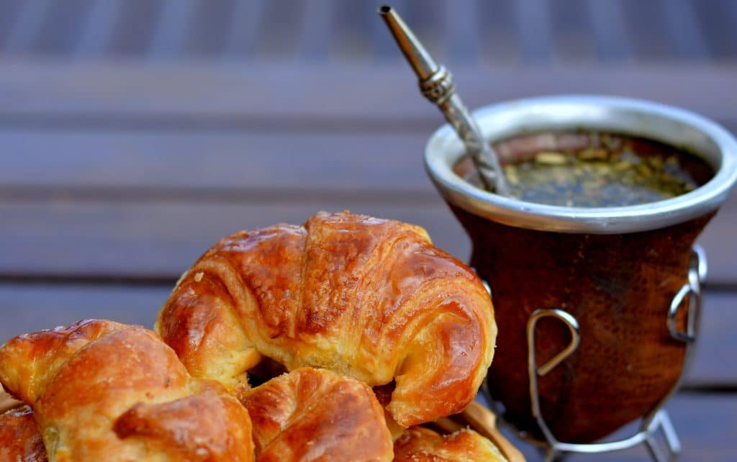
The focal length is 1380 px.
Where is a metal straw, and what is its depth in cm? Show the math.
Position in the image: (447, 101)
Endpoints: (385, 5), (509, 195)
Span in the image = √((509 − 385)² + (195 − 5)²) = 227 px
Actual span ≈ 7.1 cm
Depth = focal length × actual span / span in the image = 1380 × 7.1 / 227 = 43.2 cm
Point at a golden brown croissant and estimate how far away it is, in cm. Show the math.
Position in the image: (339, 309)
Endpoints: (174, 291), (495, 330)
Span in the image = √((495 − 174)² + (330 − 291)²) = 323 px
Actual span ≈ 8.6 cm
Depth = focal length × actual span / span in the image = 1380 × 8.6 / 323 = 36.7 cm
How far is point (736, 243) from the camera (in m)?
0.561
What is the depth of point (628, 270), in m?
0.411
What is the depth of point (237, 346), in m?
0.370
